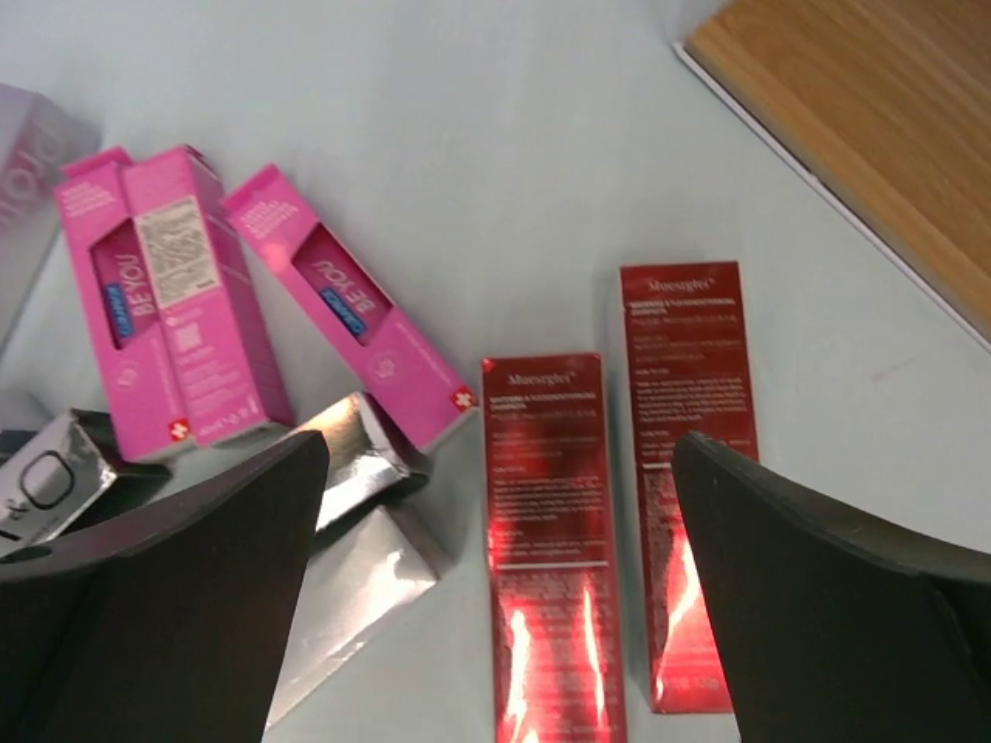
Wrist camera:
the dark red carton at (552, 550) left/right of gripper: Right.
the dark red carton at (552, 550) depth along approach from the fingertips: 1.0 in.
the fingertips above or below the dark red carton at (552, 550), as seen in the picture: Above.
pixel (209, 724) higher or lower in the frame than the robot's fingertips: Lower.
